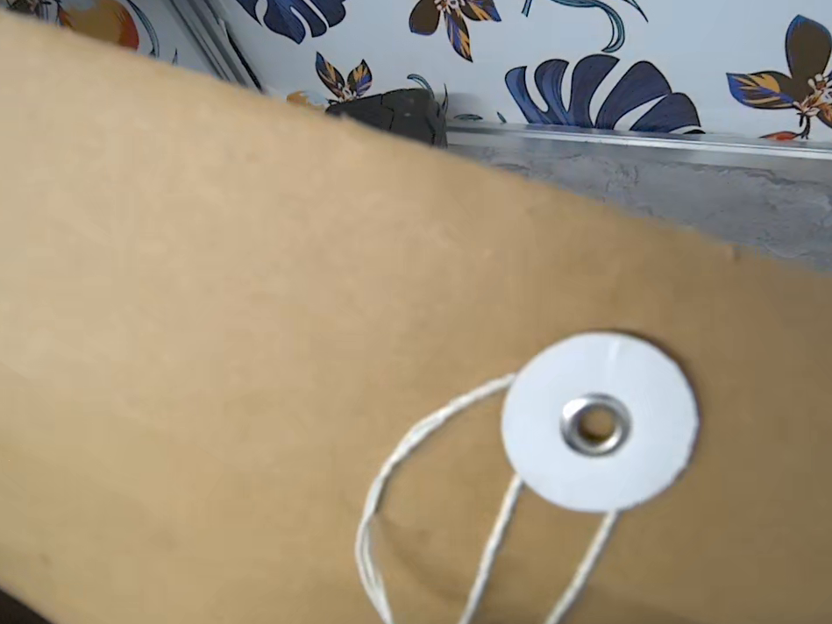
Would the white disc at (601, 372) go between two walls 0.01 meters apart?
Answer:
no
